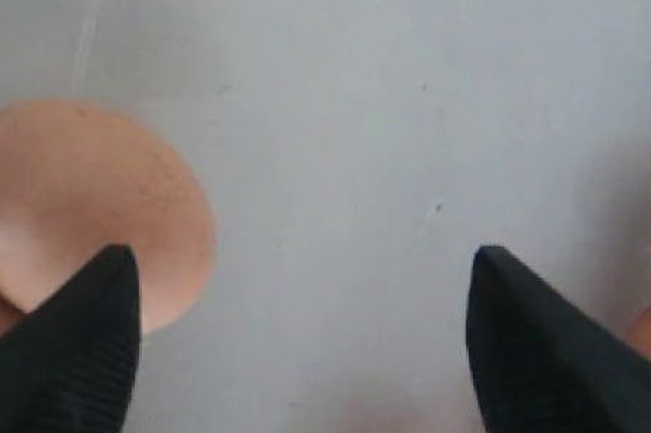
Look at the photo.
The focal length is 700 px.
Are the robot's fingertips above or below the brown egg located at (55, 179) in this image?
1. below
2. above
1.
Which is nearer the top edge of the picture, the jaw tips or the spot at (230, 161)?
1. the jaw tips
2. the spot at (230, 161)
2.
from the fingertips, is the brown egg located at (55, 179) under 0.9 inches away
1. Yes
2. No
2.
